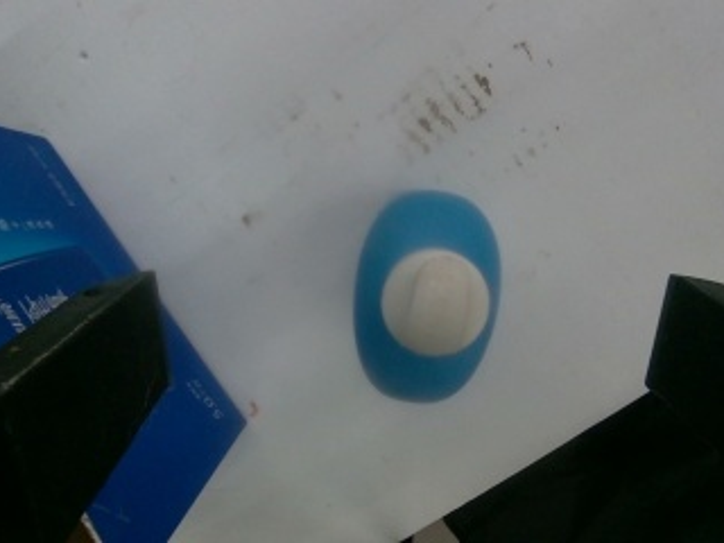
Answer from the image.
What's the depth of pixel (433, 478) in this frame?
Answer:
355 millimetres
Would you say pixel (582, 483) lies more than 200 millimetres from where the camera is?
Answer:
yes
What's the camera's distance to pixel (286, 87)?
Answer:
324 millimetres
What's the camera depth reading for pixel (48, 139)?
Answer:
336 millimetres
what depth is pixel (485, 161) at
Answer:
325 millimetres
